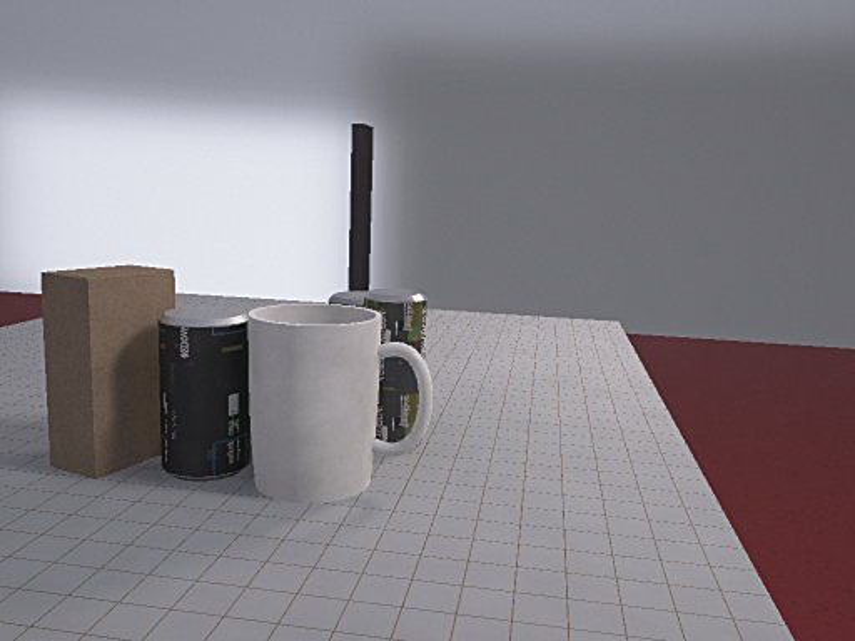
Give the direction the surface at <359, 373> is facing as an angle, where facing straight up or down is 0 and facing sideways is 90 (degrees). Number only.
89
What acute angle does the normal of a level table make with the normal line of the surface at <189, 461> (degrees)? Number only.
90
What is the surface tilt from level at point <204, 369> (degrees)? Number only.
90
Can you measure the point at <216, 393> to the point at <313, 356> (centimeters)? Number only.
9.2
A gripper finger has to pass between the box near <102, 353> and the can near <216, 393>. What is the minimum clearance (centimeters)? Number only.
1.6
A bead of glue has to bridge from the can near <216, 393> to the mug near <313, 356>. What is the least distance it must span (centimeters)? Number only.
0.7
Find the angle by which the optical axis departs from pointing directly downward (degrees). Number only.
80
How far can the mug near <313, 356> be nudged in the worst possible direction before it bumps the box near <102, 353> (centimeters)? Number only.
8.5
